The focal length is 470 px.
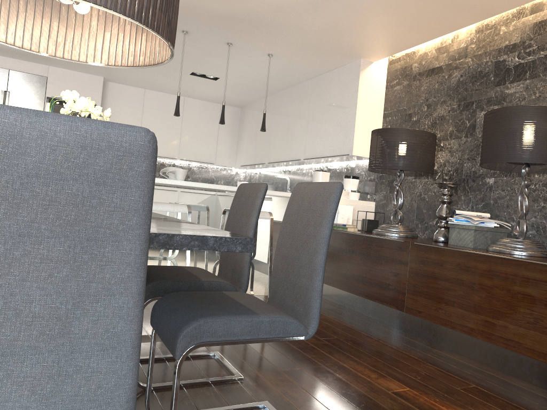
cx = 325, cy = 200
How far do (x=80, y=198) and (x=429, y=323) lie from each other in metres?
2.94

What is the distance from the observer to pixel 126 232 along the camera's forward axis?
0.82 meters

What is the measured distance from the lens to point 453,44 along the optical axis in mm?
4309

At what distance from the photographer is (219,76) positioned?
6227 millimetres

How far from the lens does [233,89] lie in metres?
6.89

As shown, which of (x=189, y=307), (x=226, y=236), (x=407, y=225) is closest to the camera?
(x=226, y=236)

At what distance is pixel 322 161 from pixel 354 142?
975 millimetres

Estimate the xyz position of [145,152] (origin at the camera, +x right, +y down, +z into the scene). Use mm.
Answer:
(-306, -82, 799)

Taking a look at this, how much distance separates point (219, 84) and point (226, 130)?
1.50 m

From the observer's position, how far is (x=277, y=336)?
158 centimetres

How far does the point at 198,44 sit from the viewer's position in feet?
16.4

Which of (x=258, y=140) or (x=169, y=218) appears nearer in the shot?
(x=169, y=218)

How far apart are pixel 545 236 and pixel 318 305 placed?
232 cm

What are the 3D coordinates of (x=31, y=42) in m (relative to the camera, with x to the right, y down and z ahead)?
(-1.18, -0.64, 1.90)

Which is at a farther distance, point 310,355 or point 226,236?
point 310,355

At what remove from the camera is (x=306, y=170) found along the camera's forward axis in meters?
6.52

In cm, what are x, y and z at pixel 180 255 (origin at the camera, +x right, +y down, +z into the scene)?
(-212, 82, 691)

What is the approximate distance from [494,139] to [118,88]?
606cm

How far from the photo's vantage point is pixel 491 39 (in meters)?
3.94

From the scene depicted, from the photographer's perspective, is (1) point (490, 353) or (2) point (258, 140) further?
(2) point (258, 140)

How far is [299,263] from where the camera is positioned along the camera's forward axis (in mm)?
1778

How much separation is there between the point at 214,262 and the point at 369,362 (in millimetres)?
4216

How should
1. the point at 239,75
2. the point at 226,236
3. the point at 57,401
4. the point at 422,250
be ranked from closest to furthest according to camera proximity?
the point at 57,401 → the point at 226,236 → the point at 422,250 → the point at 239,75
